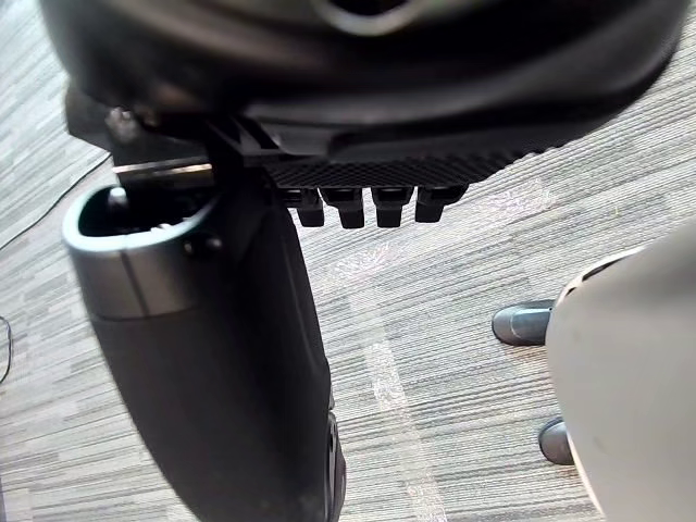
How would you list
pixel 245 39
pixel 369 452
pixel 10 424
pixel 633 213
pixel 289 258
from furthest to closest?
pixel 10 424
pixel 369 452
pixel 633 213
pixel 289 258
pixel 245 39

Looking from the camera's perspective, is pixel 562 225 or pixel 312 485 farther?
pixel 562 225

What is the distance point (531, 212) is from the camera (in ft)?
1.729

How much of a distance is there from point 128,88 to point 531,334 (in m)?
0.552

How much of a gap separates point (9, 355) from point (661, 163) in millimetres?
1699

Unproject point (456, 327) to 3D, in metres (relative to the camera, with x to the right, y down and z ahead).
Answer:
(0.171, 0.104, 0.548)

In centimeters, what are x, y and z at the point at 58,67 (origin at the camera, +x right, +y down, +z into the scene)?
(-100.6, -67.3, 107.7)

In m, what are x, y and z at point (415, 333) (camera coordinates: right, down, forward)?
(0.107, 0.118, 0.571)

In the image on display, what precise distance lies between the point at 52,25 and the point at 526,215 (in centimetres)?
58.6

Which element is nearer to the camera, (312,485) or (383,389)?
(312,485)

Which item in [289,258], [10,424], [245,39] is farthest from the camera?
[10,424]

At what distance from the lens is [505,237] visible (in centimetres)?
53.6

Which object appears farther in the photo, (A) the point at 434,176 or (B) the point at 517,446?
(B) the point at 517,446

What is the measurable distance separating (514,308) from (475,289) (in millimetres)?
64

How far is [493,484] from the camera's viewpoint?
20.08 inches

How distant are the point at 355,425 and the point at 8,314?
47.71 inches

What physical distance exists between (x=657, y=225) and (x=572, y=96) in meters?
0.590

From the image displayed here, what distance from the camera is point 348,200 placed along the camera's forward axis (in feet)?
0.367

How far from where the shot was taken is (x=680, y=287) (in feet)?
0.517

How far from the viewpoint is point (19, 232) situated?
1.049 metres

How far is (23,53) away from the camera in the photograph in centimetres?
118.8

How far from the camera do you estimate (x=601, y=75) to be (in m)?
0.043

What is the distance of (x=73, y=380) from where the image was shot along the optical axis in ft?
2.906
